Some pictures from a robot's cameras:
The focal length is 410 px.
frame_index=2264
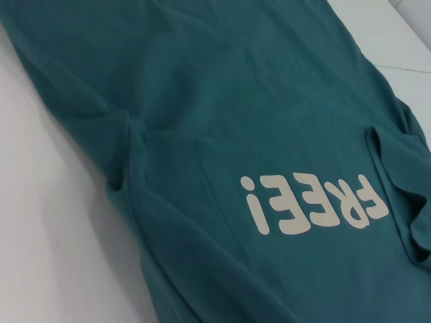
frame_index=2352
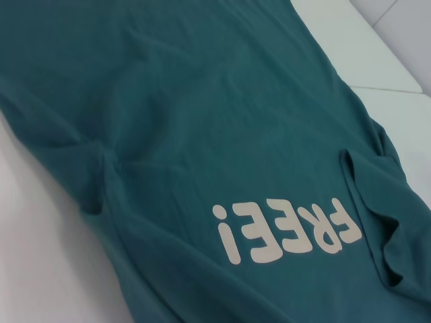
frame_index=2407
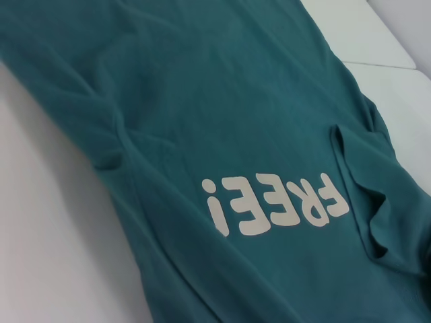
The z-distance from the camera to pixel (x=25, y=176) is 26 centimeters.
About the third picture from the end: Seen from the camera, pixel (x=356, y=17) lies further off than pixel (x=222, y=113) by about 34 centimeters.
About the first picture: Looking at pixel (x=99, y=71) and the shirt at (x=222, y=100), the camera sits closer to pixel (x=99, y=71).
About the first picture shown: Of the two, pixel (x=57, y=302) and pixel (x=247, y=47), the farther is pixel (x=247, y=47).
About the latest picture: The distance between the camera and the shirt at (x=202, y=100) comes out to 39 centimeters.
